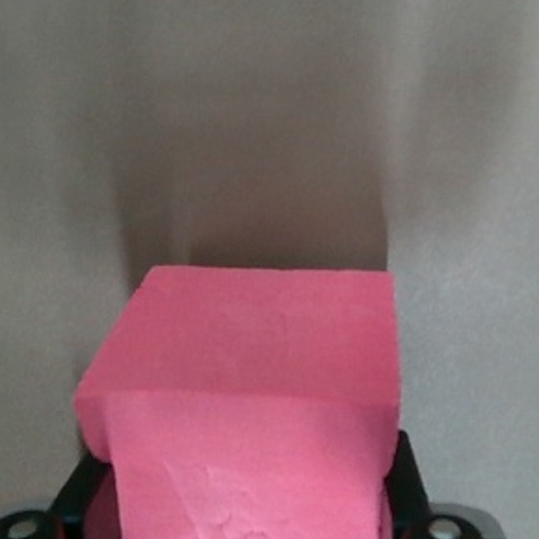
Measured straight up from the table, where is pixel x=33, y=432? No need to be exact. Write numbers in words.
zero millimetres
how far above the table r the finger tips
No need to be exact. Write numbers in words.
forty-three millimetres
